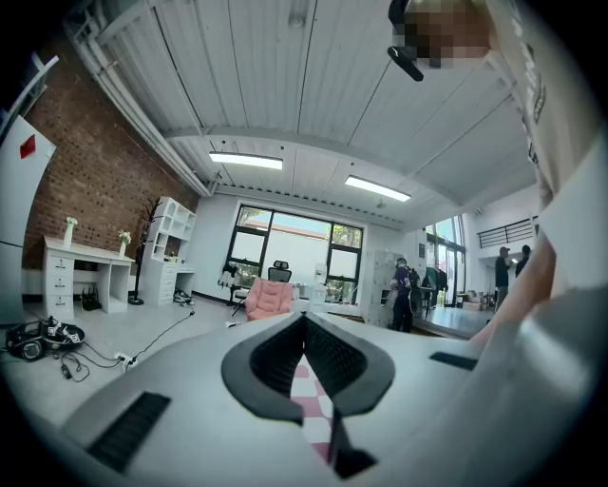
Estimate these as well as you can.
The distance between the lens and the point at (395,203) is 295.9 cm.
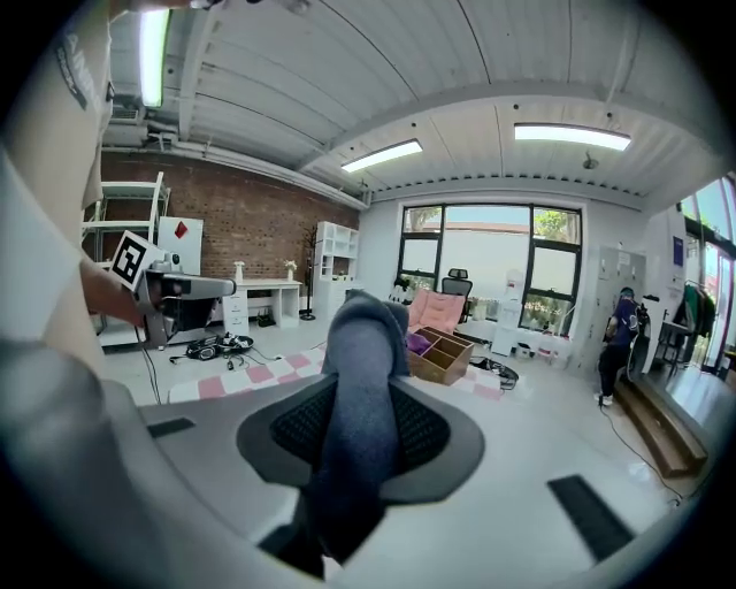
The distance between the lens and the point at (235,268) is 239.8 cm.
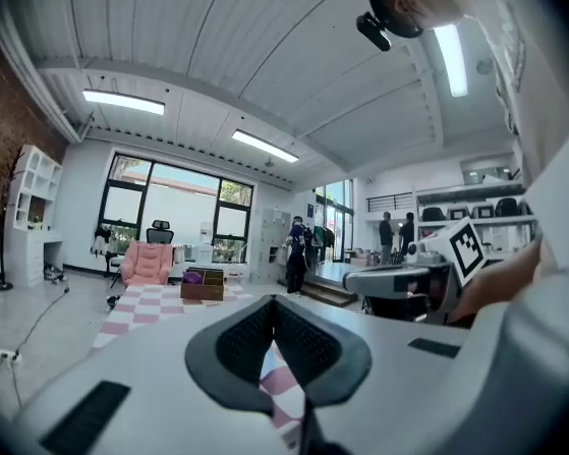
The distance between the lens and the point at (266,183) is 423.0 cm.
